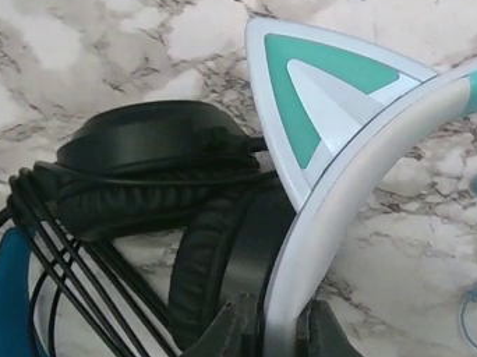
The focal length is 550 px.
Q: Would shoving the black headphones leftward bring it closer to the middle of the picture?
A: no
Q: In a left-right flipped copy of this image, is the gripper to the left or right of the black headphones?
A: left
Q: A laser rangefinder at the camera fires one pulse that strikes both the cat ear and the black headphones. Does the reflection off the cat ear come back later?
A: no
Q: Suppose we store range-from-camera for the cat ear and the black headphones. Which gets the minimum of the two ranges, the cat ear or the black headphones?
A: the cat ear
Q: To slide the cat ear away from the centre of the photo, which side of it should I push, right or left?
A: left
